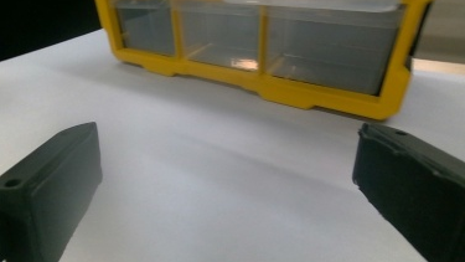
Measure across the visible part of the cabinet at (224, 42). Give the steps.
Actual span ≈ 38.9 cm
Edges: (109, 42), (416, 42)
Apparent span = 416 - 109 = 307 px
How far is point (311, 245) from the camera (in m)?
0.161
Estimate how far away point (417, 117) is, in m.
0.258
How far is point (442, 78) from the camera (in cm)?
31.7
